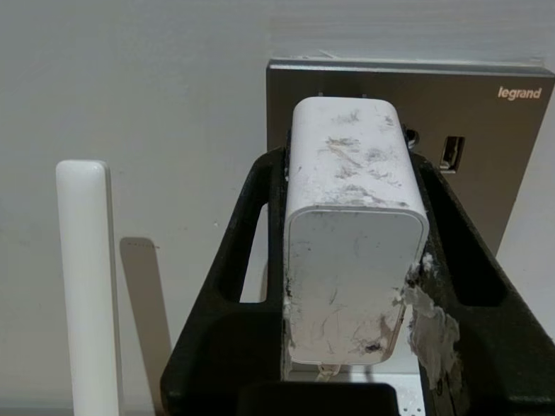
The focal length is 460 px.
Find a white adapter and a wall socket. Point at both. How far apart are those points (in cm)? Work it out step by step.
White adapter: pixel (357, 220), depth ~ 9.3 cm
Wall socket: pixel (470, 105), depth ~ 13.4 cm
Offset in the image plane ~ 4.8 cm
Depth offset = 13.4 - 9.3 = 4.1 cm
Total distance = sqrt(offset in the image plane**2 + depth offset**2) = sqrt(4.8**2 + 4.1**2) = 6.3 cm
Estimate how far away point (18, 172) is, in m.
0.158
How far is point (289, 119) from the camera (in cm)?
13.6
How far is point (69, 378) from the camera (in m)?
0.218
